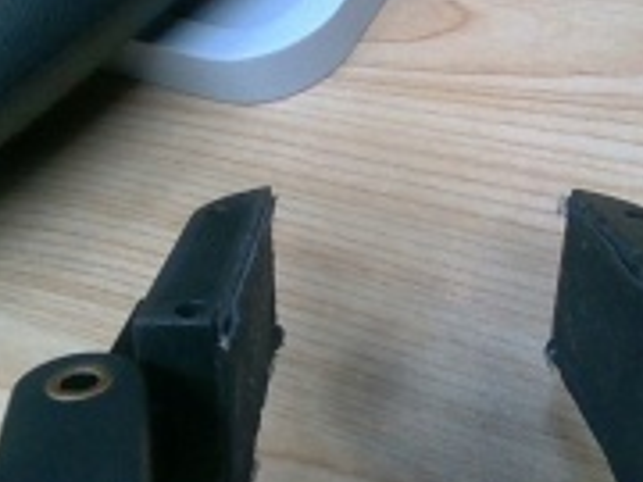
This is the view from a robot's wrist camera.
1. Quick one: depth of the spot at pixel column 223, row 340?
The camera is 7.2 centimetres from the spot at pixel column 223, row 340.
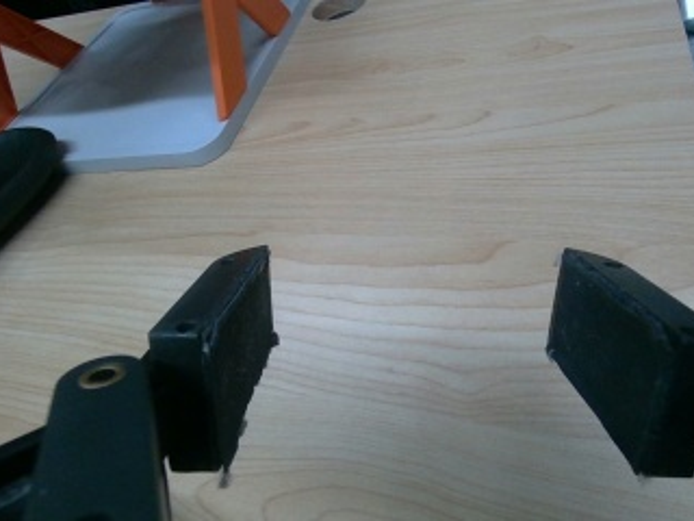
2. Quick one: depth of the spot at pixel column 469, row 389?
The camera is 18.1 centimetres from the spot at pixel column 469, row 389.
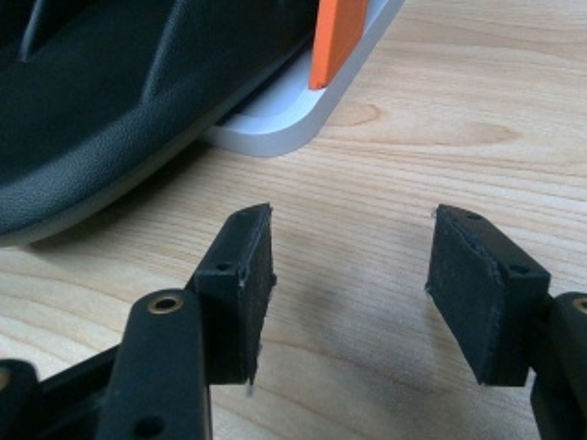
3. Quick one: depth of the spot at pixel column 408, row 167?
The camera is 14.1 centimetres from the spot at pixel column 408, row 167.
